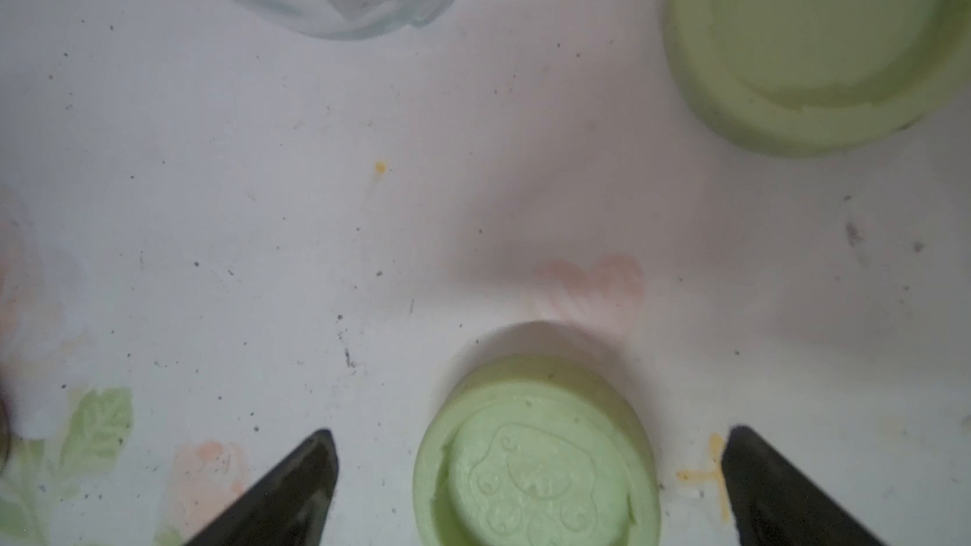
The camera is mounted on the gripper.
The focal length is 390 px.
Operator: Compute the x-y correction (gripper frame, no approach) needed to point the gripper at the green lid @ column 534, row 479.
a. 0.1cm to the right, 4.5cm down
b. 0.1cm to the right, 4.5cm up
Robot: a. 0.1cm to the right, 4.5cm down
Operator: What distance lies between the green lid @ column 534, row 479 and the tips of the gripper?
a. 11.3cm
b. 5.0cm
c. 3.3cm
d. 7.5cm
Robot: b. 5.0cm
